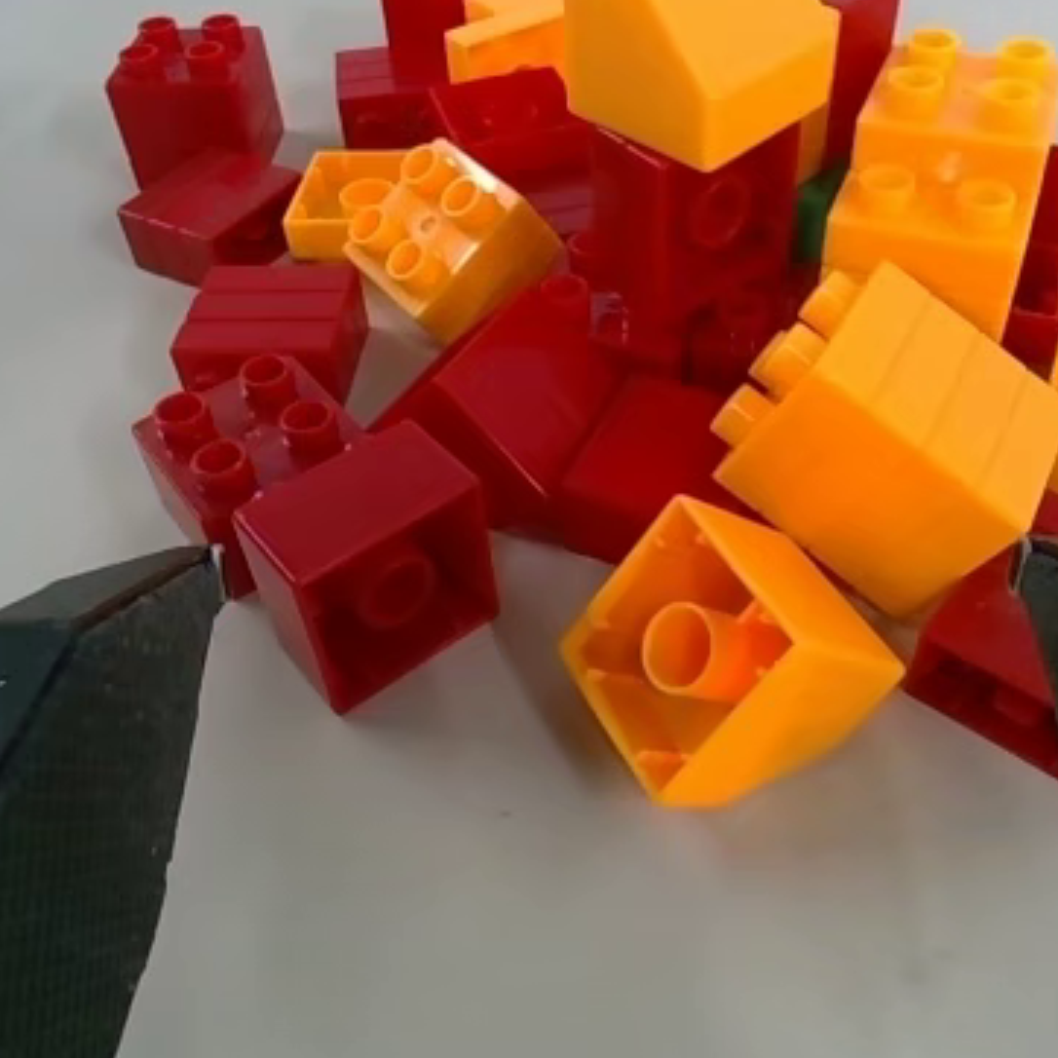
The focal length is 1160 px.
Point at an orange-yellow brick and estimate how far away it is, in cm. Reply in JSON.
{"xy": [720, 659], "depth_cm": 13.9}
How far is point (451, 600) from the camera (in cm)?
17.1
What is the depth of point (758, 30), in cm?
16.4
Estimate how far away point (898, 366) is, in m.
0.15
